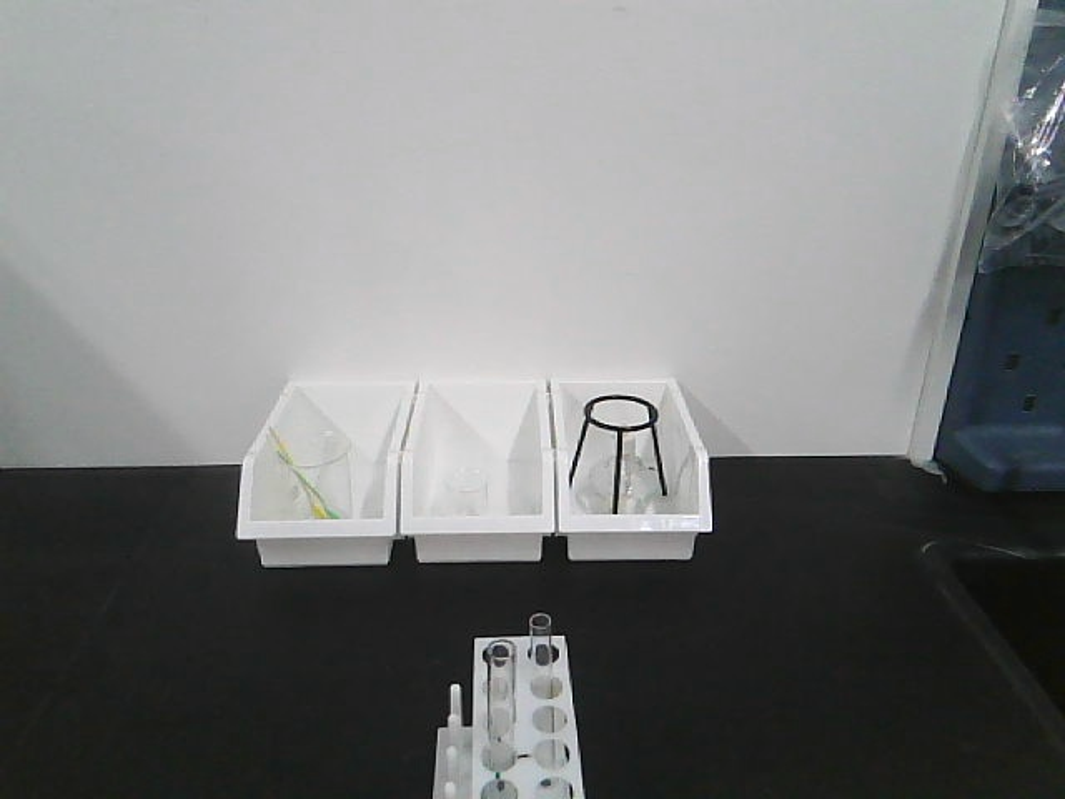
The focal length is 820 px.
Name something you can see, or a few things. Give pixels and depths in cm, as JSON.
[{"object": "clear plastic bag of pegs", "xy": [1025, 228], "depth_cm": 84.0}, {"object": "small glass beaker", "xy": [465, 488], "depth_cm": 96.6}, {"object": "glass beaker with green stirrer", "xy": [321, 466], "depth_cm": 100.3}, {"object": "blue-grey pegboard drying rack", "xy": [1002, 425], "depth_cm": 100.8}, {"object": "black metal tripod stand", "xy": [649, 423], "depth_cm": 99.6}]
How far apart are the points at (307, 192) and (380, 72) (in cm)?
15.2
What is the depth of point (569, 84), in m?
0.860
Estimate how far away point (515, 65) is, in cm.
85.4
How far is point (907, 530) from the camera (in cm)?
91.4
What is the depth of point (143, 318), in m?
0.962
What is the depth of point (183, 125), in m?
0.874
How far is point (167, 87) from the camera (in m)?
0.856
